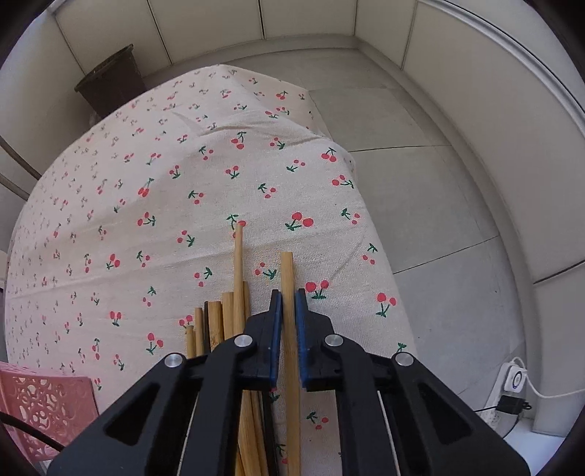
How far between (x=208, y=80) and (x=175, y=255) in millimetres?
223

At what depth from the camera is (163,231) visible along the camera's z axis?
147 mm

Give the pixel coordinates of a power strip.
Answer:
(497, 387)

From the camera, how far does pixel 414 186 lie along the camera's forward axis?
17.87 inches

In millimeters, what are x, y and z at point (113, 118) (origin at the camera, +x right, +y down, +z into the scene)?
(-257, -180, 216)

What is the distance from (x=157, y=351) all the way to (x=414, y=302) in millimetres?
410

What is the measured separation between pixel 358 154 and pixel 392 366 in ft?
1.686

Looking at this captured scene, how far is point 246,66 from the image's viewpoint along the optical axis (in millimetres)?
704

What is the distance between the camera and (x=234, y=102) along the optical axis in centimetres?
18.4

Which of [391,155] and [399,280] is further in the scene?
[391,155]

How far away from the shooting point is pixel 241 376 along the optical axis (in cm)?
6.5

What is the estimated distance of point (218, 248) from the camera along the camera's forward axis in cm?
14.2

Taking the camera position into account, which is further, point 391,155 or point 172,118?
point 391,155

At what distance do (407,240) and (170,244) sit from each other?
0.418m

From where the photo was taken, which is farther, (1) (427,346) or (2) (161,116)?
(1) (427,346)

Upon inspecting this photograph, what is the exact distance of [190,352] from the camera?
4.58 inches

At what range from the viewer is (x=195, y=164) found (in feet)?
0.531

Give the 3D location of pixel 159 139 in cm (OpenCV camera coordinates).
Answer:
(-12.7, -10.1, 17.9)
